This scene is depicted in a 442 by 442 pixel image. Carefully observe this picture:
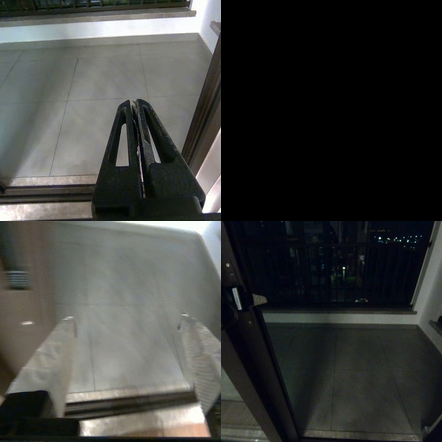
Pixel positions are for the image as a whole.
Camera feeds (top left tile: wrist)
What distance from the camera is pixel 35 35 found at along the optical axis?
6.728 ft

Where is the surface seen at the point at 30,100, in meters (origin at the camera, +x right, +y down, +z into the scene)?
(-0.593, -0.074, 1.479)

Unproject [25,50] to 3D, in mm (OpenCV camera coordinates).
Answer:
(-827, -575, 1926)

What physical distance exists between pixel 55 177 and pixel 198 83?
1.19 m

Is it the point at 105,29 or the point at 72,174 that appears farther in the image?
the point at 105,29

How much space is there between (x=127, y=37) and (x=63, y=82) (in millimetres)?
829

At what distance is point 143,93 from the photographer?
144.4 centimetres

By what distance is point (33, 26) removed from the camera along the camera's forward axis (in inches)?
78.22

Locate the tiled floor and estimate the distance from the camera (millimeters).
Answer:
[38, 91], 1541 millimeters

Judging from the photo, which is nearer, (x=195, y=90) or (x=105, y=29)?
(x=195, y=90)

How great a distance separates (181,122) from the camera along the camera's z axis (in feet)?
4.08

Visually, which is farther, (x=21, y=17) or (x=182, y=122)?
(x=21, y=17)

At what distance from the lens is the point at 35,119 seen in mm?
1354

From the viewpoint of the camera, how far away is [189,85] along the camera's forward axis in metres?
1.46

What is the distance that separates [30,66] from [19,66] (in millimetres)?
106

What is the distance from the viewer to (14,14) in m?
2.01

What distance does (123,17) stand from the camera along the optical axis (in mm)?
1906

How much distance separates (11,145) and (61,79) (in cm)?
64.0
